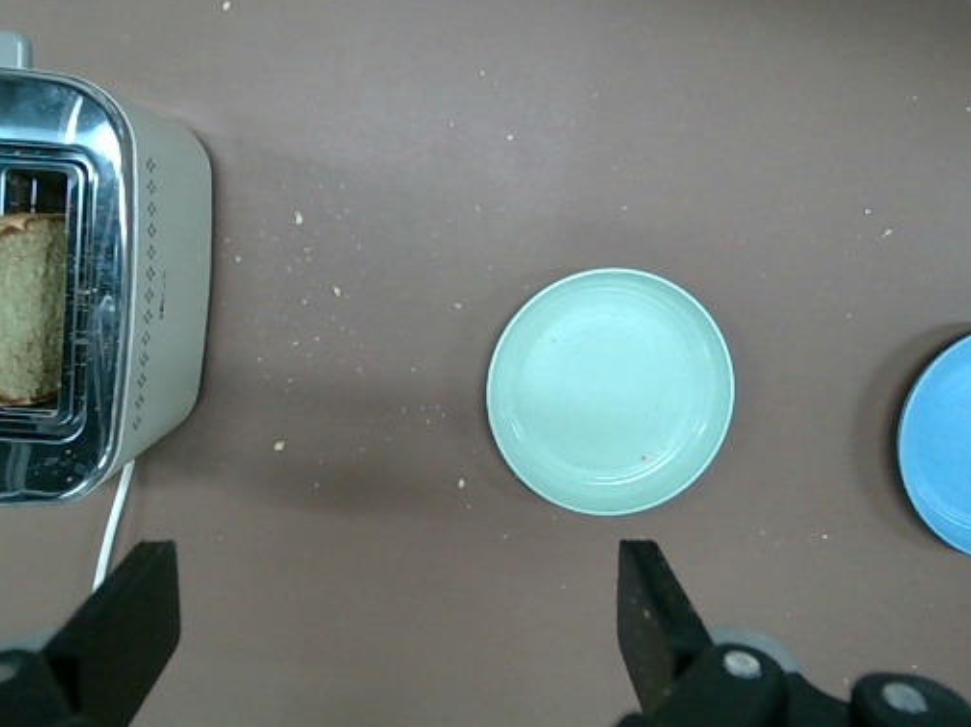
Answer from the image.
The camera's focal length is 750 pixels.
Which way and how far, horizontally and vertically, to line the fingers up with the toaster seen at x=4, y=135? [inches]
9.3 inches to the left, then 4.6 inches up
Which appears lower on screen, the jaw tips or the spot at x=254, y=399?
the jaw tips
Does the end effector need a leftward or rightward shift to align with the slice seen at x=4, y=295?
left
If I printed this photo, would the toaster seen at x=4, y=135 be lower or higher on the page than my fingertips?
higher
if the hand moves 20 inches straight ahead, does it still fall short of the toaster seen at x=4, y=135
no
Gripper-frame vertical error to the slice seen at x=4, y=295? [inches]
1.2 inches up
